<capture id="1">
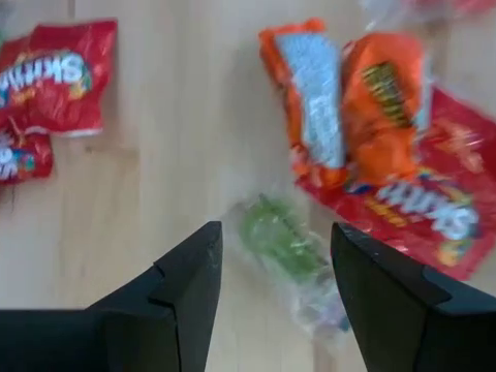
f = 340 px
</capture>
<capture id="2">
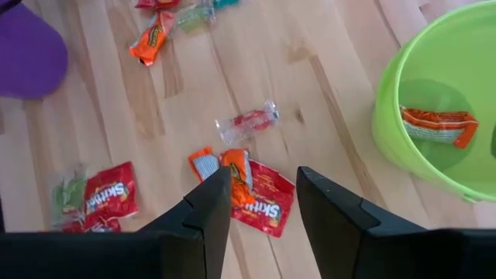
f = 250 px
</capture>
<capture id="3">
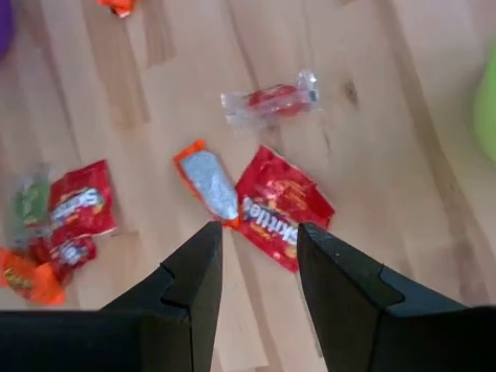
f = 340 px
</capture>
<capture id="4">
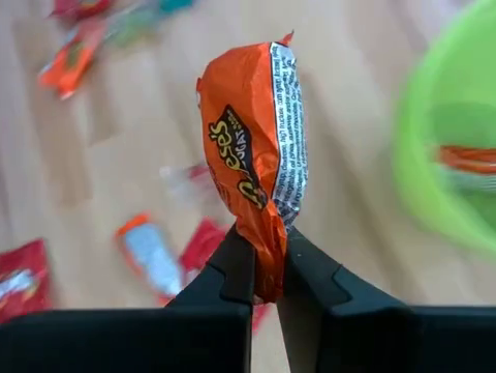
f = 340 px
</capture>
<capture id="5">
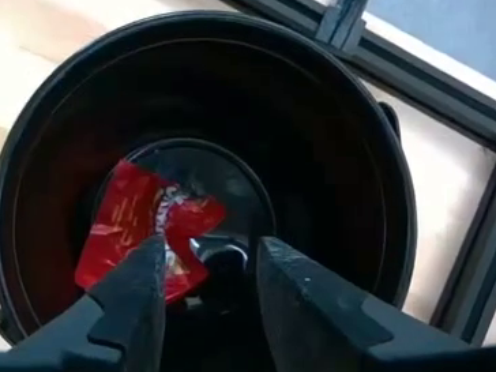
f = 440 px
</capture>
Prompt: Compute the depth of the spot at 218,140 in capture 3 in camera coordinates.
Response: The camera is 296 mm from the spot at 218,140 in capture 3.

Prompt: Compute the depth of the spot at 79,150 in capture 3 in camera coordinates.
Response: Its depth is about 334 mm.

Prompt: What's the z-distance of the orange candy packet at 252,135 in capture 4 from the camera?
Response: Depth: 87 mm.

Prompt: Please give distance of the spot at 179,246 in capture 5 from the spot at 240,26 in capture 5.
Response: Just about 119 mm.

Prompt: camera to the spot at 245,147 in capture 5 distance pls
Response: 263 mm or so.

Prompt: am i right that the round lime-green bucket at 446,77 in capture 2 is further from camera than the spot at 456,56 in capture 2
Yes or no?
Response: Yes.

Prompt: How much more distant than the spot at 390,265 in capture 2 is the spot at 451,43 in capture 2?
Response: by 174 mm

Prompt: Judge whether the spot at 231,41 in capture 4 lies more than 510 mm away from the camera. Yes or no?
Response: No.

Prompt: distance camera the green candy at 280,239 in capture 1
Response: The camera is 150 mm from the green candy at 280,239 in capture 1.

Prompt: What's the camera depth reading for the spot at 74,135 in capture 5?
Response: I'd estimate 182 mm.

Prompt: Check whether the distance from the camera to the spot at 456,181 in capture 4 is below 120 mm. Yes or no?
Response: No.

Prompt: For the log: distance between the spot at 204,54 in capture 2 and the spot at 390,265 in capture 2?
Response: About 338 mm.

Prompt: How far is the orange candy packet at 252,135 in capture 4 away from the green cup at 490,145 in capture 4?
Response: approx 251 mm

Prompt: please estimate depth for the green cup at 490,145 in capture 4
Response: Maybe 258 mm.

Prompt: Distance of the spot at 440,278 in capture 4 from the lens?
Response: Roughly 251 mm from the viewpoint.

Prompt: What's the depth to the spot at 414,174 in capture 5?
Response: Roughly 296 mm.

